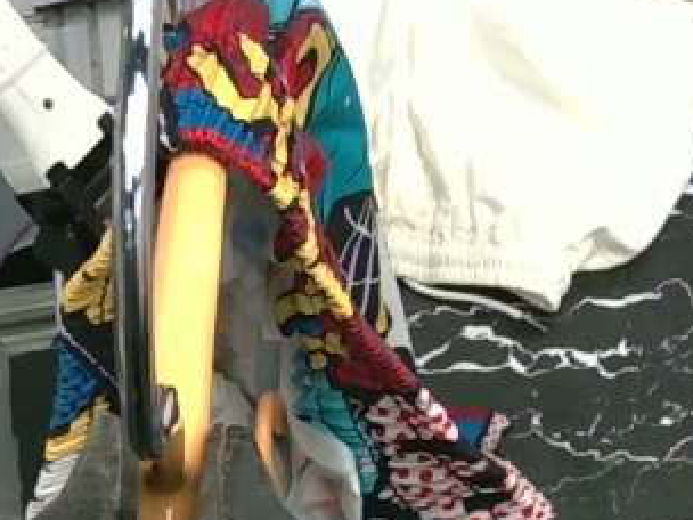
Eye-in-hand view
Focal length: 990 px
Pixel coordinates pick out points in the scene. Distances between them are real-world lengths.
Question: How far from the spot at pixel x=675, y=290 is the spot at pixel x=261, y=366?
Answer: 545mm.

Question: Please tell me the depth of the spot at pixel x=675, y=290 as seen from the camera.
Answer: 703mm.

Question: How far does the spot at pixel x=493, y=197 lie from the point of view of this shot?
Answer: 703mm.

